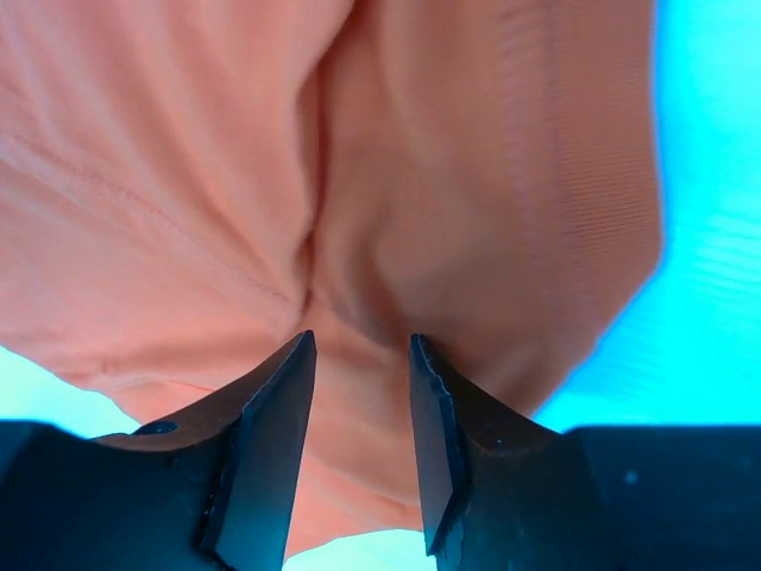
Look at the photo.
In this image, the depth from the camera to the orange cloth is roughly 16.8 cm.
